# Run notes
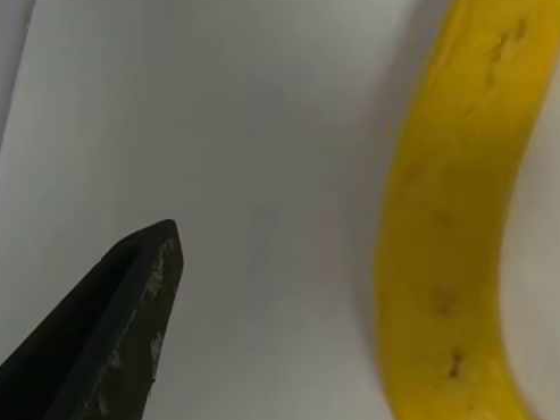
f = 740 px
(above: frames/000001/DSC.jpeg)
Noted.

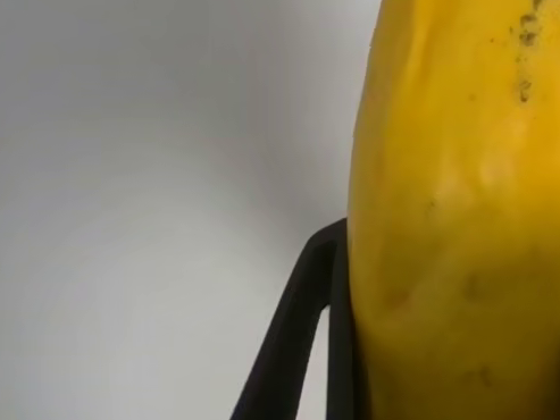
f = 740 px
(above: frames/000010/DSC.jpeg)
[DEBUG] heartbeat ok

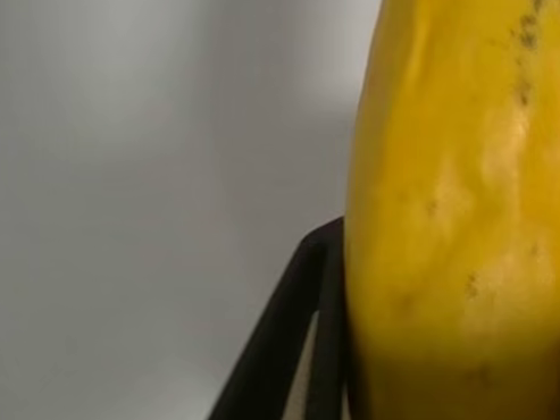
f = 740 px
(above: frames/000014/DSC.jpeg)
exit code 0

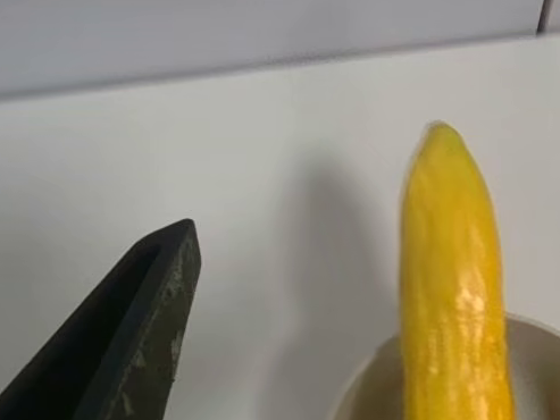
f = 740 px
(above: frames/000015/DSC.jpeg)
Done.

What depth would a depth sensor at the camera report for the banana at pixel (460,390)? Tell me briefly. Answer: Looks like 0.214 m.
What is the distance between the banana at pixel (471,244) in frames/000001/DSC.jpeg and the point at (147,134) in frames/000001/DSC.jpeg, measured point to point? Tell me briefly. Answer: Somewhere around 0.123 m.
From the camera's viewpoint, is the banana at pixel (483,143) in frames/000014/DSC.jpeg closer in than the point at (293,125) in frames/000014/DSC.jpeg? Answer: yes
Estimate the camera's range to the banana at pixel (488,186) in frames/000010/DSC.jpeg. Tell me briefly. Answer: Around 0.086 m.
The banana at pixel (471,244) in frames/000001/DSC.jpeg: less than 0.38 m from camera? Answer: yes
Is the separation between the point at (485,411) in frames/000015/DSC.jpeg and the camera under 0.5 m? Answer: yes
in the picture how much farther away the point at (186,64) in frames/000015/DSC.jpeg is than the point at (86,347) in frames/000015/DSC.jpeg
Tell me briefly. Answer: It's 0.297 m farther away.
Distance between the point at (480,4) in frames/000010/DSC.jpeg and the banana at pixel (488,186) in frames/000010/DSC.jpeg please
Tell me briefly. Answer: Somewhere around 0.021 m.
